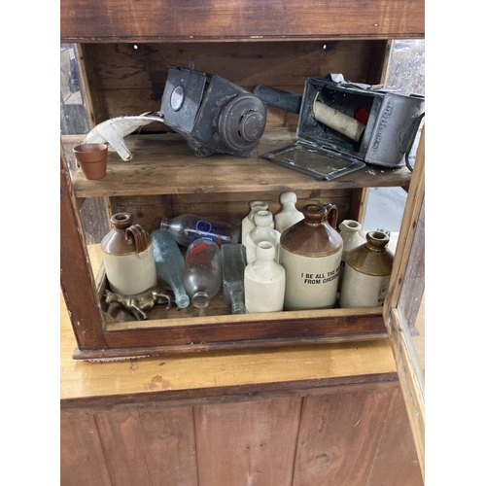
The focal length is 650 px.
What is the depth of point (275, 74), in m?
1.600
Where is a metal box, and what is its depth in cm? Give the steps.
Location: (358, 111)
Edges: (262, 156), (422, 113)
Size in pixels = √((422 - 262)² + (156 - 113)²) = 166 px
Real size ≈ 35.9 cm
Depth = focal length × real size / size in pixels = 650 × 35.9 / 166 = 140.6 cm
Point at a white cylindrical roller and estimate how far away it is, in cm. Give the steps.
Location: (338, 121)
Edges: (313, 107), (362, 134)
Size in pixels = √((362 - 313)² + (134 - 107)²) = 56 px
Real size ≈ 12.5 cm
Depth = focal length × real size / size in pixels = 650 × 12.5 / 56 = 145.1 cm
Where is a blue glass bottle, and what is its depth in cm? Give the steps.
Location: (170, 264)
Edges: (158, 229), (184, 307)
Size in pixels = √((184 - 158)² + (307 - 229)²) = 82 px
Real size ≈ 20.9 cm
Depth = focal length × real size / size in pixels = 650 × 20.9 / 82 = 165.7 cm
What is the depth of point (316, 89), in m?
1.500
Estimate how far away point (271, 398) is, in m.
1.448
